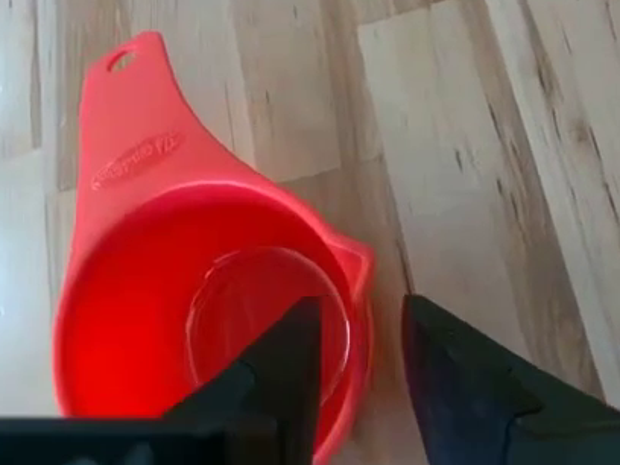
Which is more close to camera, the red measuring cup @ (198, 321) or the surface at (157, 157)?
the surface at (157, 157)
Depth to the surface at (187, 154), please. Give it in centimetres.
roughly 12.2 centimetres
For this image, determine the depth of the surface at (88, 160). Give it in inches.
roughly 5.2 inches
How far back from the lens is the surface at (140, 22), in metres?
roughly 0.201 metres
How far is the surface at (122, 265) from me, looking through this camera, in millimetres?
roughly 124 millimetres
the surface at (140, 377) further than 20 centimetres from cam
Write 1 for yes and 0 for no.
0
